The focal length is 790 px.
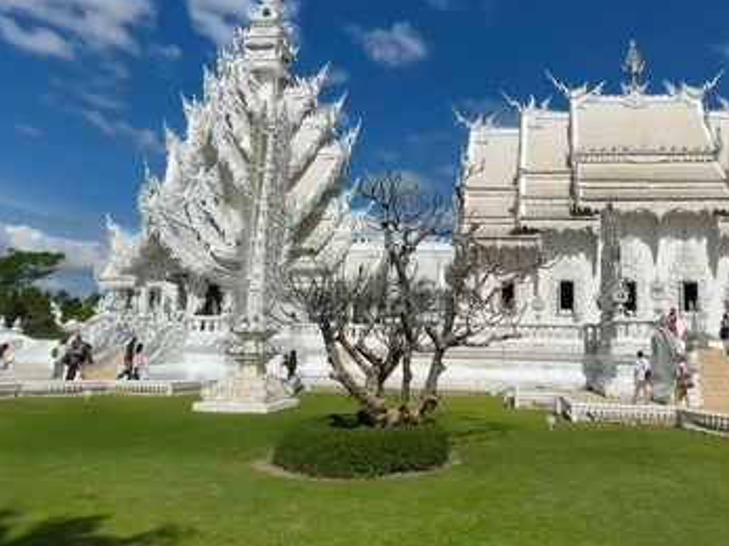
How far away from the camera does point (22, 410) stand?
1703cm

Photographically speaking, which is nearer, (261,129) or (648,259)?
(261,129)

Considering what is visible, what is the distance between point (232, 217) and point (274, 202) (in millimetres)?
9854

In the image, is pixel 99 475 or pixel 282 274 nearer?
pixel 99 475

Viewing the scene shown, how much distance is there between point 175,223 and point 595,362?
16.7 metres

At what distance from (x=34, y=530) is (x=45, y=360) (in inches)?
1062

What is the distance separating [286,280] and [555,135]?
1808cm

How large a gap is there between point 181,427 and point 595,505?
833 cm

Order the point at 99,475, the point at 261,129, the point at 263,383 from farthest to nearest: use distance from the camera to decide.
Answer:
the point at 261,129
the point at 263,383
the point at 99,475

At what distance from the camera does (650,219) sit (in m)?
30.2

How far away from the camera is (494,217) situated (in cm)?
3452

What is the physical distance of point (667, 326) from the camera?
18.7 meters

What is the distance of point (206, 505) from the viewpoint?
322 inches

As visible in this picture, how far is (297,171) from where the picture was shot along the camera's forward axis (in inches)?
987

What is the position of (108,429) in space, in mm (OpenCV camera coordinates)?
(-4193, 2597, 13951)

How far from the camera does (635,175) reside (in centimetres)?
3010

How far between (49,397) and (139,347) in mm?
4622

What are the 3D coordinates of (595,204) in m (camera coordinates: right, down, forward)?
(8.66, -2.57, 28.72)

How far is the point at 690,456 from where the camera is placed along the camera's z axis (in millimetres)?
10818

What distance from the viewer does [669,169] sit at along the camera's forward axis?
30369mm

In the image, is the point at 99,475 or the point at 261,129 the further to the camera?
the point at 261,129

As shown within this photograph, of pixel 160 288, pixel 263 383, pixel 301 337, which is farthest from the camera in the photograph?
pixel 160 288

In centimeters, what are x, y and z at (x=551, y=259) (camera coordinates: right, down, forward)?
(778, -57, 3215)
